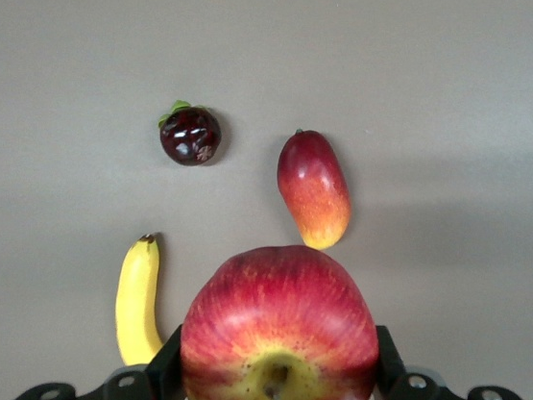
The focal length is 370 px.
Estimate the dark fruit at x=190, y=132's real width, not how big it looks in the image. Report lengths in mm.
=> Around 57 mm across.
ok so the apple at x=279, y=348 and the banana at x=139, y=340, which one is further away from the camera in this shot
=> The banana is the more distant one.
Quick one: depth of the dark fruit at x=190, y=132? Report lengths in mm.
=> Around 360 mm.
